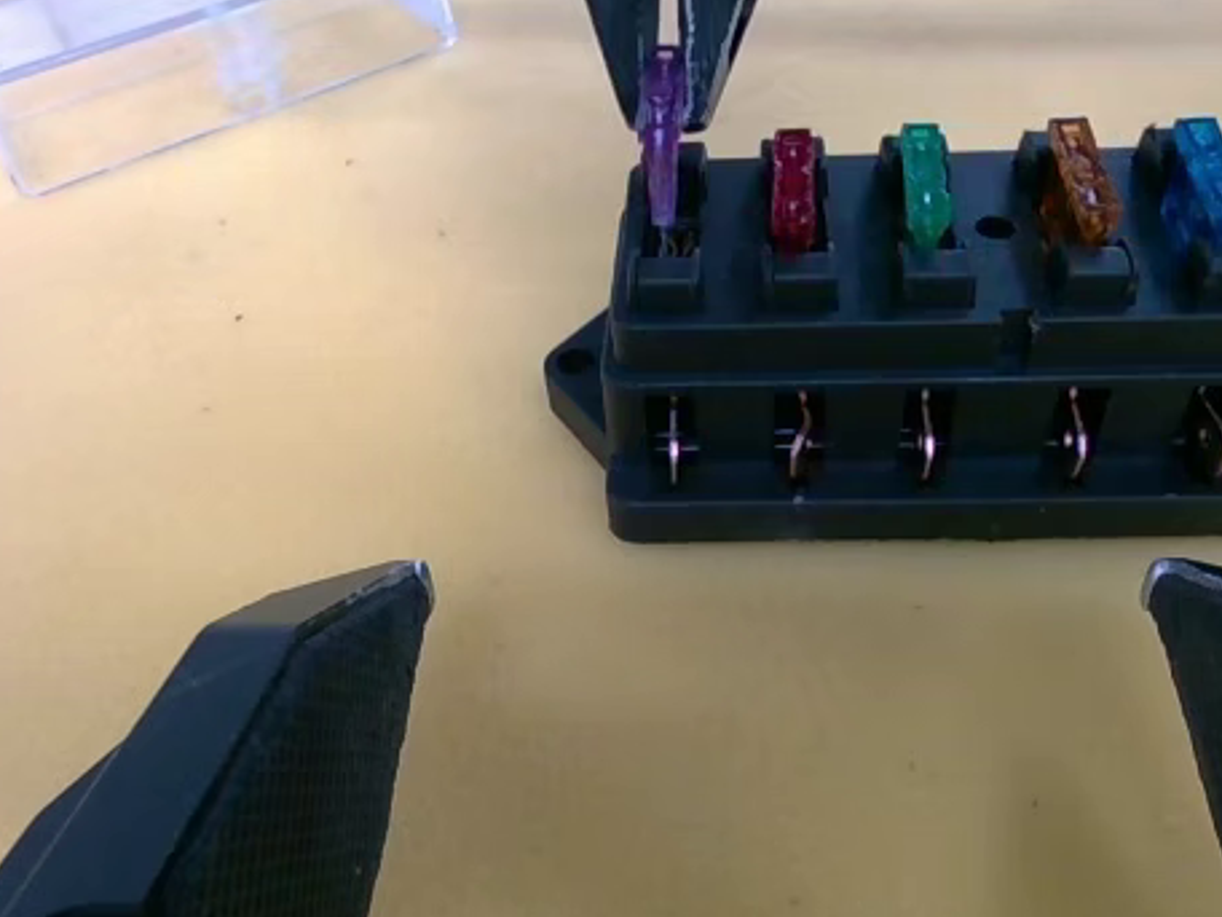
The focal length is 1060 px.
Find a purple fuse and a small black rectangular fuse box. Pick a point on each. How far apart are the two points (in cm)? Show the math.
Purple fuse: pixel (663, 79), depth ≈ 11.7 cm
Small black rectangular fuse box: pixel (1014, 379), depth ≈ 11.9 cm
Gap across the image ≈ 5.2 cm
Depth gap = 11.9 - 11.7 = 0.2 cm
Straight-line distance = √(gap across the image² + depth gap²) = √(5.2² + 0.2²) = 5.2 cm
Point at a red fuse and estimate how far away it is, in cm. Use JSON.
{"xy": [791, 146], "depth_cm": 12.6}
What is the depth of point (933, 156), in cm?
12.4
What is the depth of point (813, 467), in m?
0.128
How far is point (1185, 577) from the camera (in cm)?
9.4
